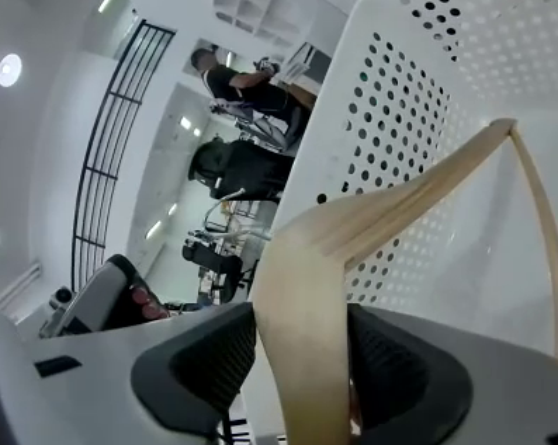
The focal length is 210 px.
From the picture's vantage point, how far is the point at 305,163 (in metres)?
0.16

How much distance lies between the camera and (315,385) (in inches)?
3.67

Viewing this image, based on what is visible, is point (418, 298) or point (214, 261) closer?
point (418, 298)

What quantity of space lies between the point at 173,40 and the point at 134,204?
3.21 m

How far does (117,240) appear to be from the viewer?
3954 millimetres

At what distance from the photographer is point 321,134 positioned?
154mm

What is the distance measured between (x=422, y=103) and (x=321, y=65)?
243.6 cm

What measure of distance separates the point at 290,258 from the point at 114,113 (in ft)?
15.84

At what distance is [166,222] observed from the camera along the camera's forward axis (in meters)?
4.43

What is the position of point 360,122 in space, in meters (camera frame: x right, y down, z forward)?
(0.068, -0.083, 0.157)

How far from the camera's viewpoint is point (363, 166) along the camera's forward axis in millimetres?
168

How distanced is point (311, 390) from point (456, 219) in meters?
0.24

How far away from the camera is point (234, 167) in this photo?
1.07m

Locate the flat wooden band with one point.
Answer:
[314,305]

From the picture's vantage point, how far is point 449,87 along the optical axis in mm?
163

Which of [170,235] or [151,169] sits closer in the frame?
[151,169]

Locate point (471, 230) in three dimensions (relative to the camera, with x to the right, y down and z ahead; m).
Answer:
(0.215, 0.015, 0.185)

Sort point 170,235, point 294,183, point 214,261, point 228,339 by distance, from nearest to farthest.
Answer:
point 228,339 < point 294,183 < point 214,261 < point 170,235
